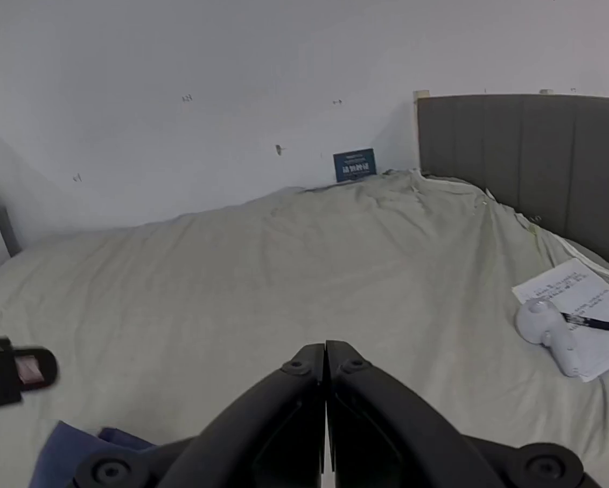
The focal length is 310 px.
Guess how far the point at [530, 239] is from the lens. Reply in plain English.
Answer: The distance from the camera to the point at [530, 239] is 509 mm.
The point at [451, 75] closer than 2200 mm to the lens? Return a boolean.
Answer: True
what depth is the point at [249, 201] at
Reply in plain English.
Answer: The estimated depth of the point at [249, 201] from the camera is 1239 mm.
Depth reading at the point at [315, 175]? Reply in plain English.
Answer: From the viewpoint of this photo, the point at [315, 175] is 1277 mm away.
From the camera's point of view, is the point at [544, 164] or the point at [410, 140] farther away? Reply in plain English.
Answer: Measured from the camera, the farther of the point at [410, 140] and the point at [544, 164] is the point at [410, 140].
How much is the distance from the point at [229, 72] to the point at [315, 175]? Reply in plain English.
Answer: The 3D distance between the point at [229, 72] and the point at [315, 175] comes to 566 mm.
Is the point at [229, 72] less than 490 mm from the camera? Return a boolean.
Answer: False
